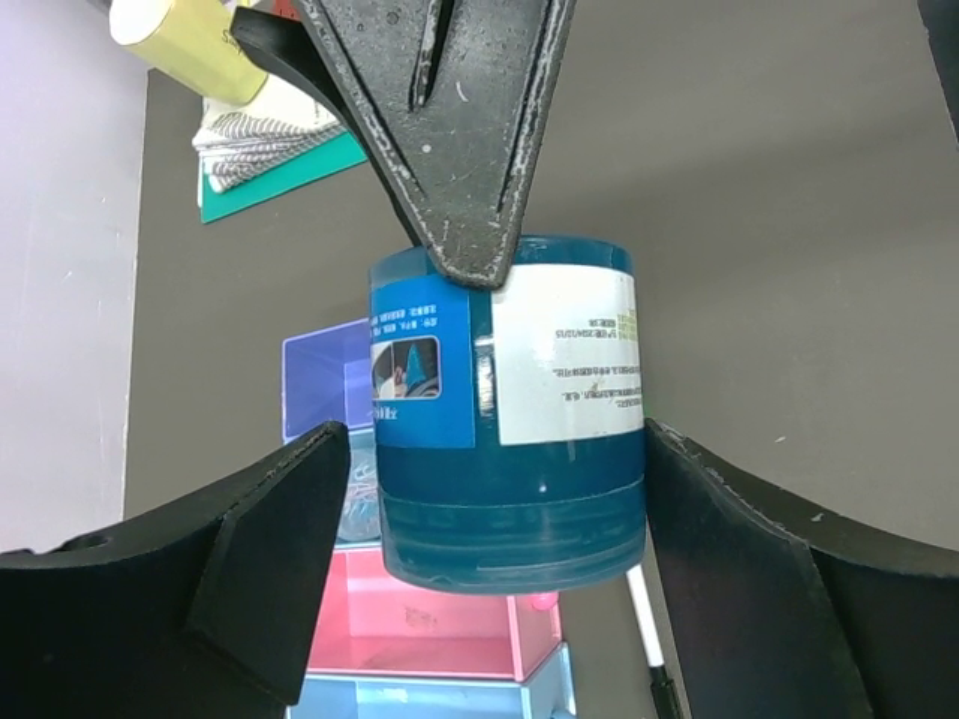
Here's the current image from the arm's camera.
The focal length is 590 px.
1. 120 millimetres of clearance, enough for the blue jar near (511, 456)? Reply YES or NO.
YES.
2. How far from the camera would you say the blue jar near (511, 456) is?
4.4 inches.
